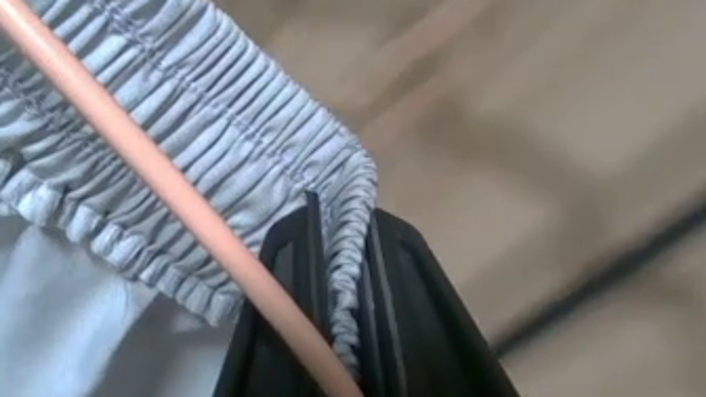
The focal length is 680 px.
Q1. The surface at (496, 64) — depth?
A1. About 63.9 centimetres.

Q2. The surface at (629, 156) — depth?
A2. About 63.5 centimetres.

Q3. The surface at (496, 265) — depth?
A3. About 72.3 centimetres.

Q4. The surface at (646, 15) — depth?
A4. About 58.4 centimetres.

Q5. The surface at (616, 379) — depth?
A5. About 72.3 centimetres.

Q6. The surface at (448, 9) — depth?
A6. About 63.8 centimetres.

